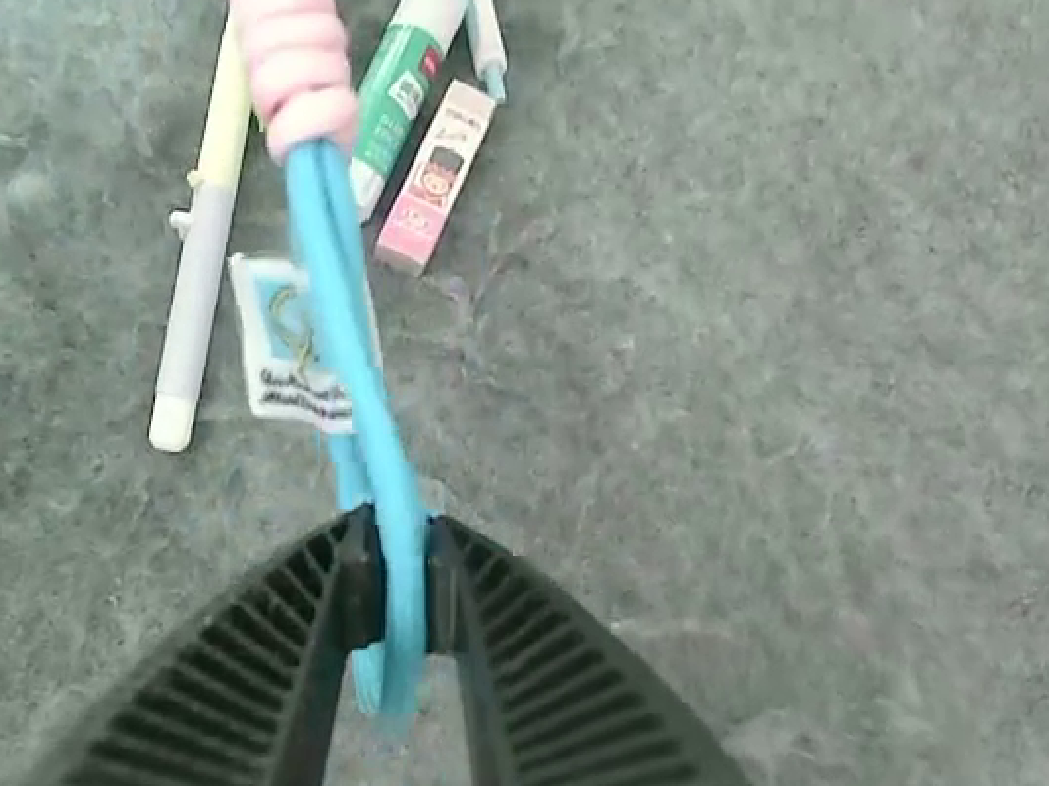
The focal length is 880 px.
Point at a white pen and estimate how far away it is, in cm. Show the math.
Pixel: (199, 223)
Endpoints: (178, 231), (227, 240)
Apparent span = sqrt((227 - 178)**2 + (240 - 231)**2) = 50 px
Real span ~ 1.5 cm
Depth = focal length * real span / apparent span = 880 * 1.5 / 50 = 26.4 cm
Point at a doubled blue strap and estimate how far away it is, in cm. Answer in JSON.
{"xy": [332, 281], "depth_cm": 13.4}
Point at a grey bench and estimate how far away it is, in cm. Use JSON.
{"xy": [800, 323], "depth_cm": 29.8}
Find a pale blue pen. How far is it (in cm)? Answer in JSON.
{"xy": [476, 8], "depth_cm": 28.8}
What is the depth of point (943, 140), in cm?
32.0
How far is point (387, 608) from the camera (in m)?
0.130
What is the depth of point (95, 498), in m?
0.252
